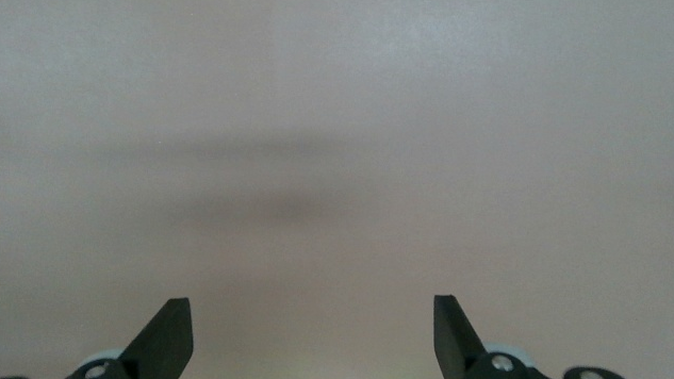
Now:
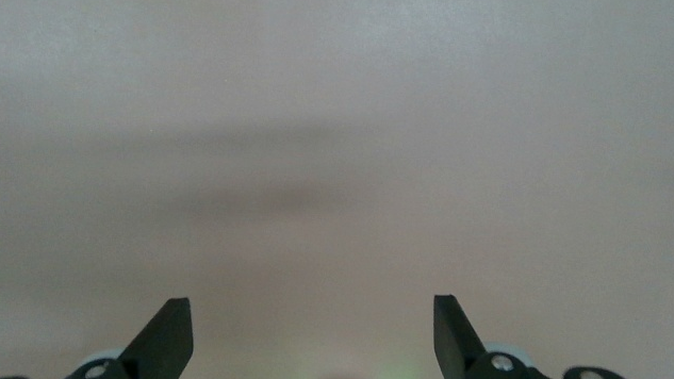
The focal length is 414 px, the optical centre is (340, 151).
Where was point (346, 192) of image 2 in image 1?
[352, 207]
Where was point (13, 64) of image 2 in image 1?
[25, 73]
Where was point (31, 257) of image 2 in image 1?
[34, 265]
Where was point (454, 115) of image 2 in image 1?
[460, 134]
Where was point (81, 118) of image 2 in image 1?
[91, 128]
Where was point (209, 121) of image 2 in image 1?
[218, 134]
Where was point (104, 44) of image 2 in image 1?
[117, 56]
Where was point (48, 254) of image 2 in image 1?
[51, 263]
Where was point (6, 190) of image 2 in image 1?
[13, 197]
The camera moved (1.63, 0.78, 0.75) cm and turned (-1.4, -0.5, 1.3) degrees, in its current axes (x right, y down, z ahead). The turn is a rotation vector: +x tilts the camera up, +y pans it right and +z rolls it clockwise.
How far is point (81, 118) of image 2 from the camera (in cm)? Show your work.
Match in image 1: (91, 128)
Lens distortion: small
With the camera's turn undone = (91, 128) rotated by (1.4, 0.5, -1.3) degrees = (95, 124)
Parallax in x = 95 − 81 = 14 px
Pixels from centre = 95 − 340 = -245 px
Depth = (focal length × move right − pixels from centre × move ahead) ÷ parallax = (414 × 1.63 − (-245) × 0.75) ÷ 14 = (674.82 − (-183.75)) ÷ 14 = 858.57 ÷ 14 = 61.3 cm
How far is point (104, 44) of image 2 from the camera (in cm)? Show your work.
Match in image 1: (117, 56)
Lens distortion: small
With the camera's turn undone = (117, 56) rotated by (1.4, 0.5, -1.3) degrees = (118, 51)
Parallax in x = 118 − 104 = 14 px
Pixels from centre = 118 − 340 = -222 px
Depth = (focal length × move right − pixels from centre × move ahead) ÷ parallax = (414 × 1.63 − (-222) × 0.75) ÷ 14 = (674.82 − (-166.5)) ÷ 14 = 841.32 ÷ 14 = 60.1 cm
